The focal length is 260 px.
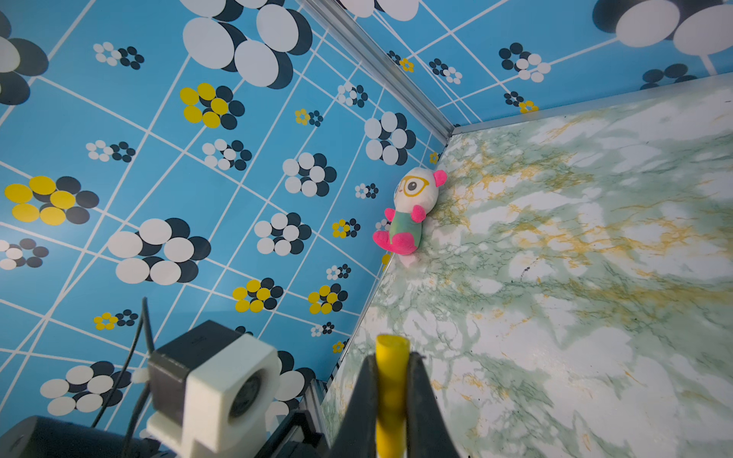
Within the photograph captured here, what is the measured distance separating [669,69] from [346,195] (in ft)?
1.862

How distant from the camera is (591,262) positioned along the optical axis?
11.94 inches

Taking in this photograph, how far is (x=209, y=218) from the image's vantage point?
512 mm

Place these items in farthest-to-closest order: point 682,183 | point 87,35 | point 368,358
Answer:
point 87,35, point 682,183, point 368,358

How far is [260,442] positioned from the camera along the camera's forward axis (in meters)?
0.150

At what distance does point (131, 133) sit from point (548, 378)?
2.320 feet

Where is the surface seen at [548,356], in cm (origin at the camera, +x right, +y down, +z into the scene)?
(18.6, 14.6, 29.7)

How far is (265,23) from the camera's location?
0.498 meters

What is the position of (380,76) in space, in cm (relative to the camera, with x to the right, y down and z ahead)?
(-1.7, -33.2, 61.9)

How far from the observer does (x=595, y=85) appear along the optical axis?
39.7 centimetres

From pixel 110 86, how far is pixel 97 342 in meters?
0.424

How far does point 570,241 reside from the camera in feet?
1.085

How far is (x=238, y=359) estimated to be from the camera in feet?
0.375

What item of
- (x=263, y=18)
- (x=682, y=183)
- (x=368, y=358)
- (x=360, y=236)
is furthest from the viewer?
(x=360, y=236)

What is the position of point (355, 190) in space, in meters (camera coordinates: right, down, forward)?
(-0.079, -0.077, 0.644)

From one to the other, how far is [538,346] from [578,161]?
0.250 m

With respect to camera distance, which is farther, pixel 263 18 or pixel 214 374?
pixel 263 18

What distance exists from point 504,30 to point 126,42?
1.991 feet

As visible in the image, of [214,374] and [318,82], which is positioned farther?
[318,82]

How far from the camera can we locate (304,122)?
0.564 meters

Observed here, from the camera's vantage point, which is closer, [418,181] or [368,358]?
[368,358]

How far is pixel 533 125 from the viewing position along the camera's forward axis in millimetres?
463

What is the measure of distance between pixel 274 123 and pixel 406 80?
1.067 ft
